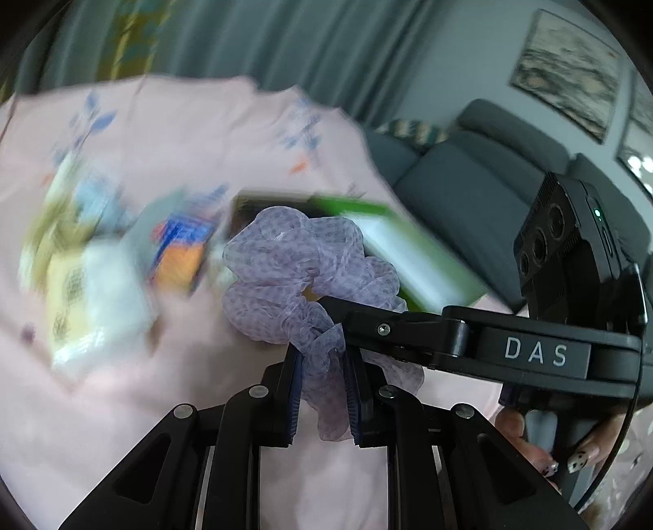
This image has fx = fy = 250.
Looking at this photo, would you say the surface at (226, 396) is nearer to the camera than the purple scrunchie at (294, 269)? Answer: No
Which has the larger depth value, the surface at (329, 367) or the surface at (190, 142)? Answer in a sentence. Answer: I'd go with the surface at (190, 142).
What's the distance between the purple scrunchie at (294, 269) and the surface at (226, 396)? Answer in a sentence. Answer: That's roughly 13.9 cm.
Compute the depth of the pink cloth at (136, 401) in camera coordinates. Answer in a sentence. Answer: It's about 14.3 cm away.
